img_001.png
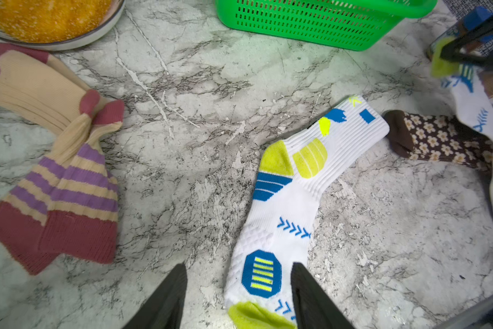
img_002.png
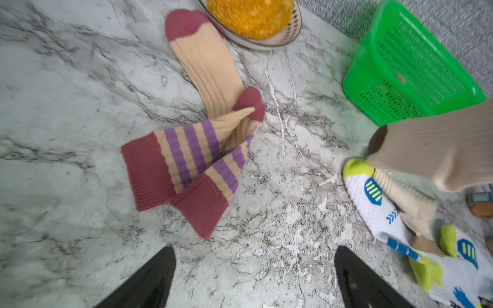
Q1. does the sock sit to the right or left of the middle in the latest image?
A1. Right.

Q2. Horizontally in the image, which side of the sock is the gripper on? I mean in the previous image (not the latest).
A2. Right.

